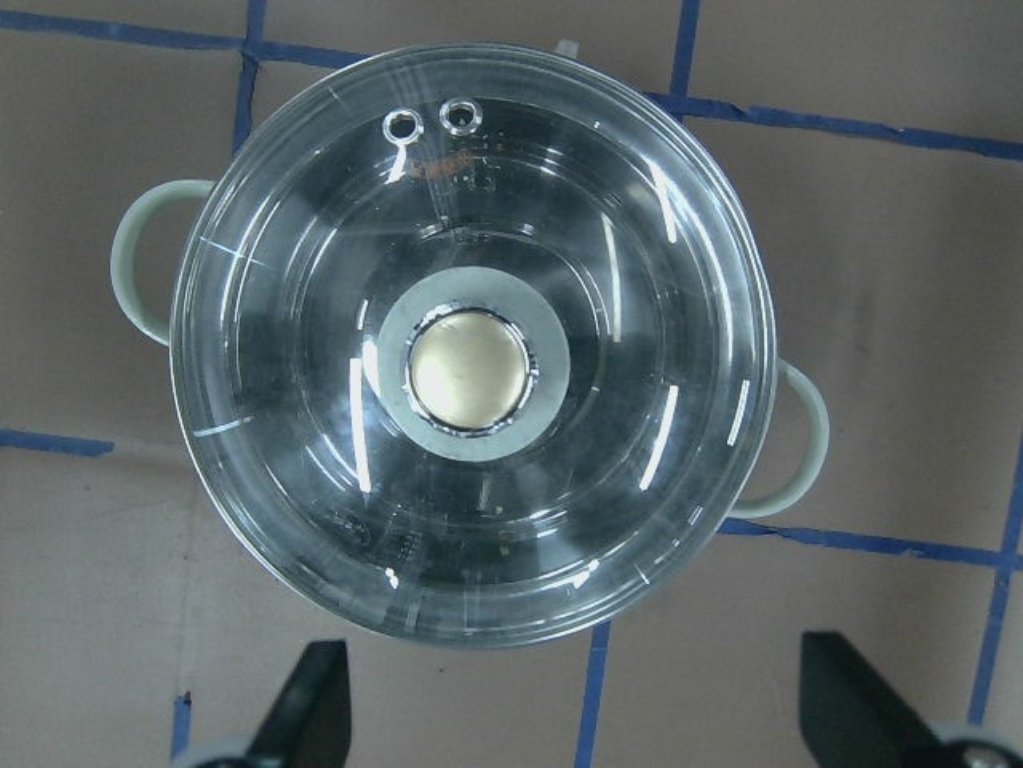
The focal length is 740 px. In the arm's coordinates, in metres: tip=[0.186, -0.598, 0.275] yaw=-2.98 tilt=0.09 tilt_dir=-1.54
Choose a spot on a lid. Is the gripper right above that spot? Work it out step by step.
Lid: pixel (473, 327)
Where the gripper would land: (535, 486)
Error right in the picture: about -0.022 m
Error up in the picture: about 0.075 m
Picture right, in the arm's axes = (cos(yaw), sin(yaw)) = (cos(-2.98), sin(-2.98)) = (-0.987, -0.161)
Picture up, in the arm's axes = (-sin(yaw), cos(yaw)) = (0.161, -0.987)
Move = error right * picture right + error up * picture up = -0.022 * (-0.987, -0.161) + 0.075 * (0.161, -0.987) = (0.034, -0.070) m
Target = tip + move = (0.186, -0.598) + (0.034, -0.070) = (0.220, -0.668) m
Distance to move = sqrt(0.034^2 + (-0.070)^2) = 0.078 m
Lined up (within 0.02 m)? 0.078 >= 0.02, so no
